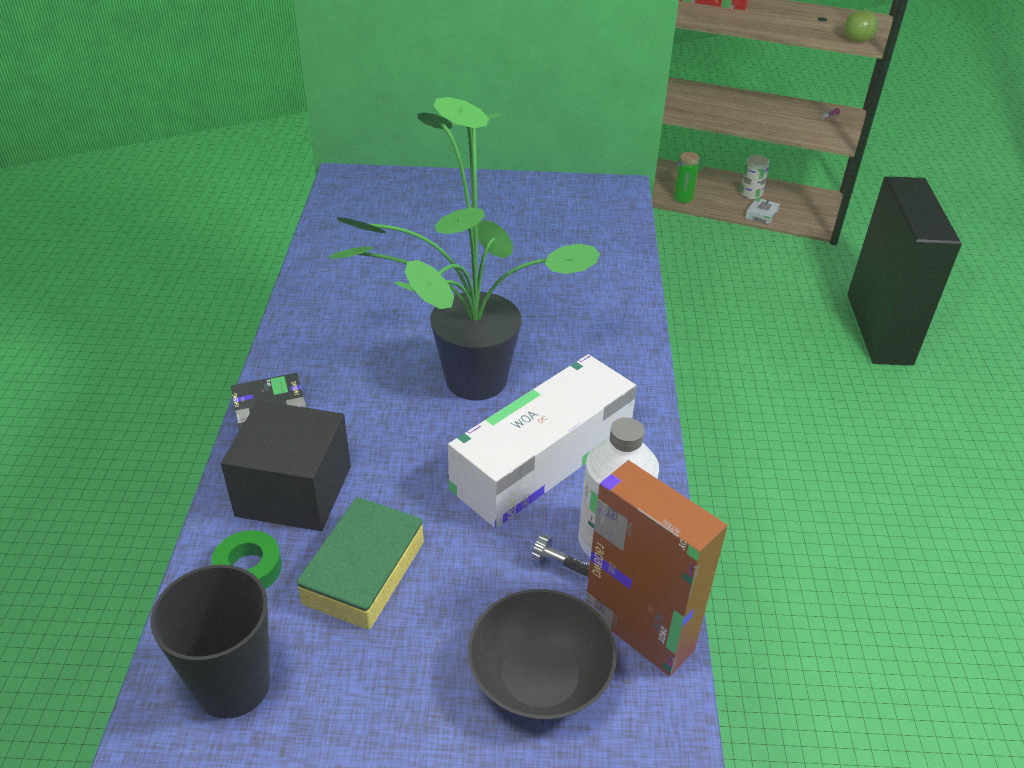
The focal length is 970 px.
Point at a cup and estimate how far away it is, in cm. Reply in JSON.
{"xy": [212, 627], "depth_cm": 82.0}
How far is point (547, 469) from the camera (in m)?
0.976
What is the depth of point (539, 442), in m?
0.956
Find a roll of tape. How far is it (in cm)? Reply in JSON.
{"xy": [248, 547], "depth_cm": 92.3}
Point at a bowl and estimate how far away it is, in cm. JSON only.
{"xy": [542, 654], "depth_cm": 85.2}
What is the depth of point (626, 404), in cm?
102.9
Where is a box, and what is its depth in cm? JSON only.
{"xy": [652, 565], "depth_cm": 77.9}
